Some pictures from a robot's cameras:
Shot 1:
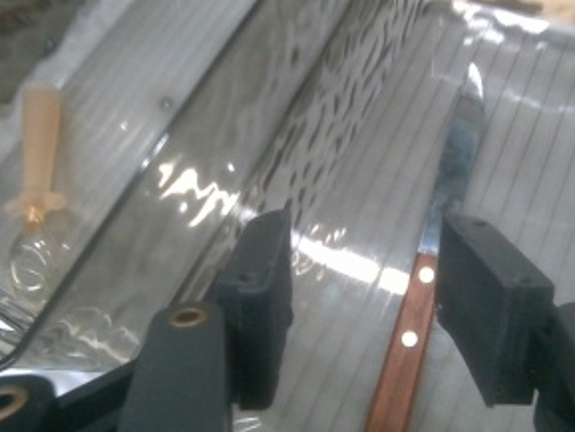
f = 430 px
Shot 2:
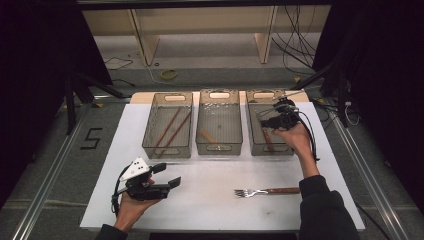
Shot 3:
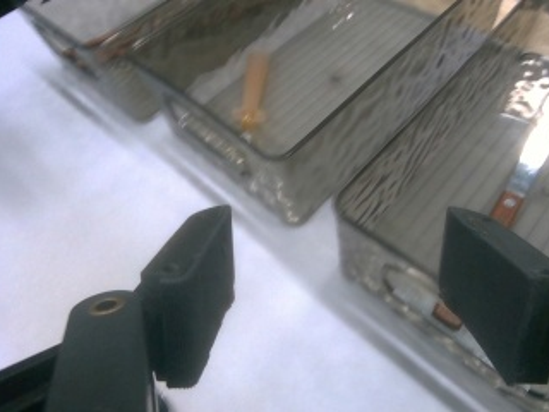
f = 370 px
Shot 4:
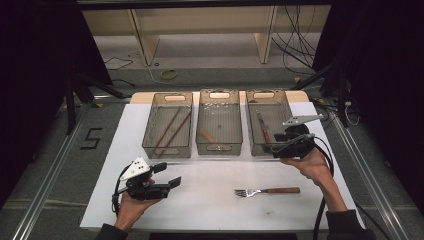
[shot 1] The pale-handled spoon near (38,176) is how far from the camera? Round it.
0.24m
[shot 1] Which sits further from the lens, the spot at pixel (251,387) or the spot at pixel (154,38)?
the spot at pixel (154,38)
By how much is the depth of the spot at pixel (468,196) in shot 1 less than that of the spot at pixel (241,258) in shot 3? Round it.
0.05m
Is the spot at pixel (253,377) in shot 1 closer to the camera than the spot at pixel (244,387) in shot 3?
yes
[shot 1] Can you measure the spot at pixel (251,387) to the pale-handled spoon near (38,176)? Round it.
0.21m
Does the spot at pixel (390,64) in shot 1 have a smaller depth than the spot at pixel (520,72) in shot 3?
yes
